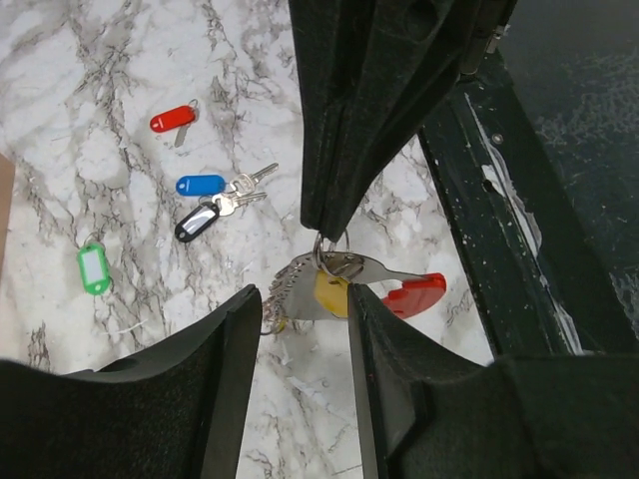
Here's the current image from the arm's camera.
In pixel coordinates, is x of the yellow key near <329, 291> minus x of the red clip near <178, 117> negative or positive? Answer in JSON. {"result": "positive"}
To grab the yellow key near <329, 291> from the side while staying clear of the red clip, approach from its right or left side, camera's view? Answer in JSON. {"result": "right"}
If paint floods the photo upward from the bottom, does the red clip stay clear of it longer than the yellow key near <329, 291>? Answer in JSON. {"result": "yes"}
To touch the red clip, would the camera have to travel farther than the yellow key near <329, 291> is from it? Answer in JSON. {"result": "yes"}
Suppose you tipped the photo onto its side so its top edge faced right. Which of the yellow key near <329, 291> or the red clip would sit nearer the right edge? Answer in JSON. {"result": "the red clip"}
